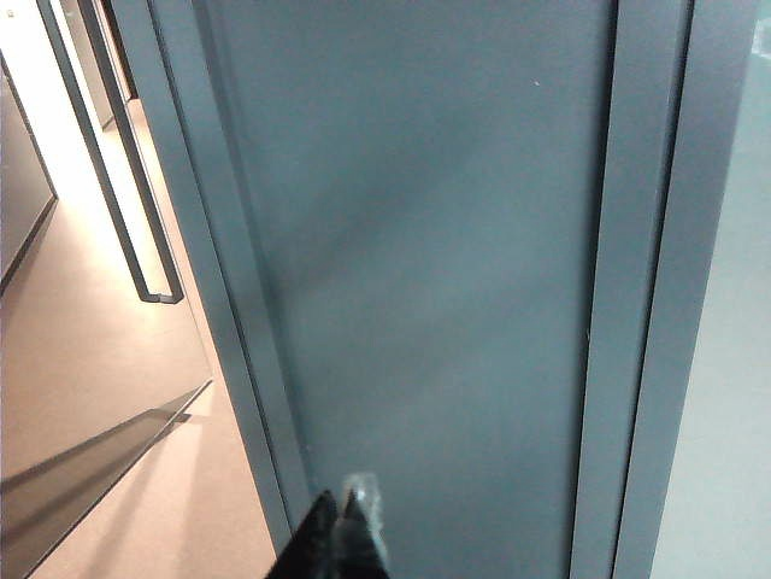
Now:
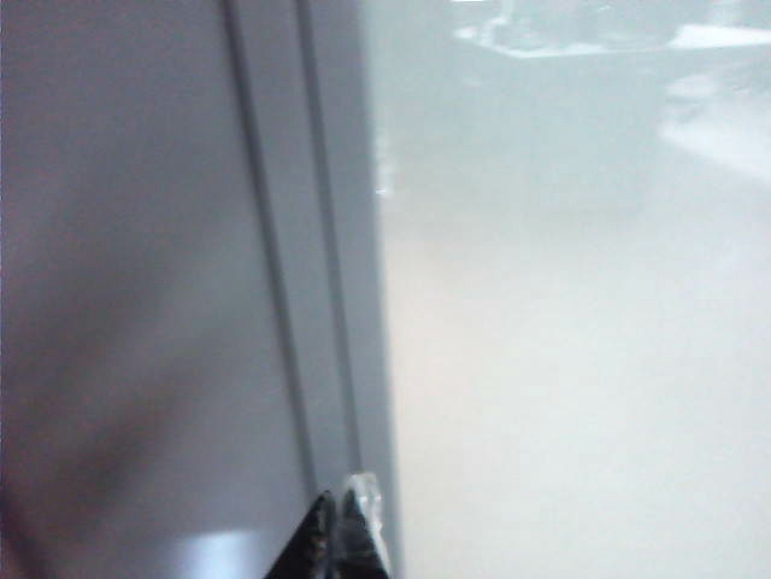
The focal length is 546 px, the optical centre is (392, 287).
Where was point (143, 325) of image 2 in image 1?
[461, 446]
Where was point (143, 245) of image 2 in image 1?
[476, 396]
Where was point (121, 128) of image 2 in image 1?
[481, 321]
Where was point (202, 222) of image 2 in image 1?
[525, 389]
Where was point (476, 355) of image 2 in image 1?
[746, 524]
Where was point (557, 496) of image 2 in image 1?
out of view
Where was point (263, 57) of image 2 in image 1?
[607, 290]
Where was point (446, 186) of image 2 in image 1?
[750, 390]
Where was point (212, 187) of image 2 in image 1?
[540, 367]
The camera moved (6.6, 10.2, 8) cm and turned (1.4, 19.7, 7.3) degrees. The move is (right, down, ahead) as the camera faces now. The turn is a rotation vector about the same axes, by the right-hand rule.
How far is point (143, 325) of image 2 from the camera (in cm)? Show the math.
Same point in image 1: (461, 446)
Lens distortion: small
Corrected for the turn = (461, 446) rotated by (-1.4, -19.7, -7.3) degrees = (293, 464)
Disparity in x = 293 − 143 = 150 px
Pixels from centre = 293 − 392 = -99 px
Depth = (focal length × move right − pixels from centre × move ahead) ÷ disparity = (546 × 6.6 − (-99) × 8) ÷ 150 = (3603.6 − (-792)) ÷ 150 = 4395.6 ÷ 150 = 29.3 cm
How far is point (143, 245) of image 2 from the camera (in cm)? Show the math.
Same point in image 1: (476, 396)
Lens distortion: small
Corrected for the turn = (476, 396) rotated by (-1.4, -19.7, -7.3) degrees = (301, 411)
Disparity in y = 411 − 245 = 166 px
Pixels from centre = 411 − 287 = 124 px
Depth = (focal length × move down − pixels from centre × move ahead) ÷ disparity = (546 × 10.2 − 124 × 8) ÷ 166 = (5569.2 − 992) ÷ 166 = 4577.2 ÷ 166 = 27.6 cm
